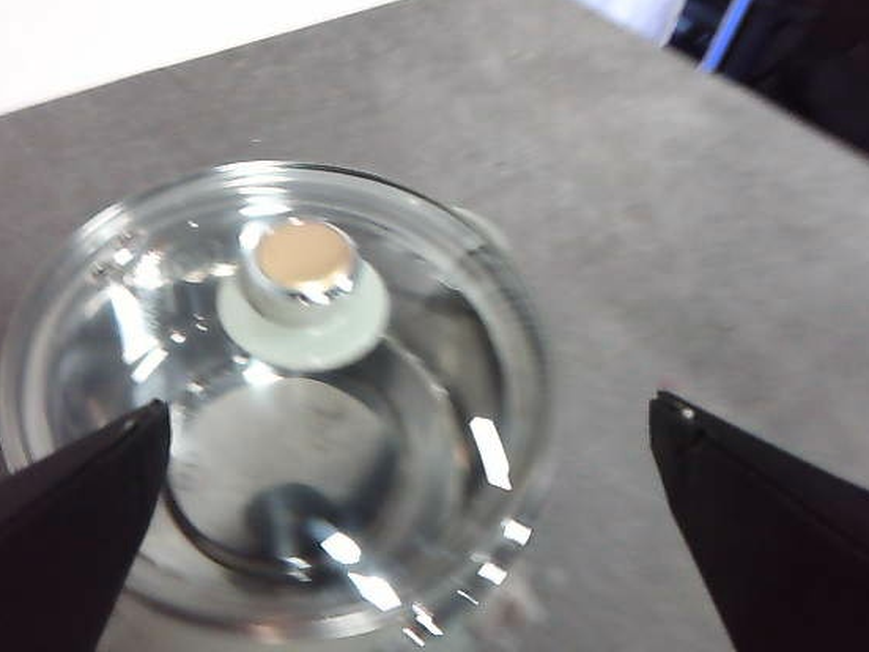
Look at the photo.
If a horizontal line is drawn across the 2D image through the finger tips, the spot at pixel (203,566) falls below it.
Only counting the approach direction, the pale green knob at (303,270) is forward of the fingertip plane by 16 cm.
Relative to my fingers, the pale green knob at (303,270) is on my left.
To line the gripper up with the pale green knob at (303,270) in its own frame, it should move 4 cm left and 3 cm down.
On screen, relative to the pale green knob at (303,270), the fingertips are lower.
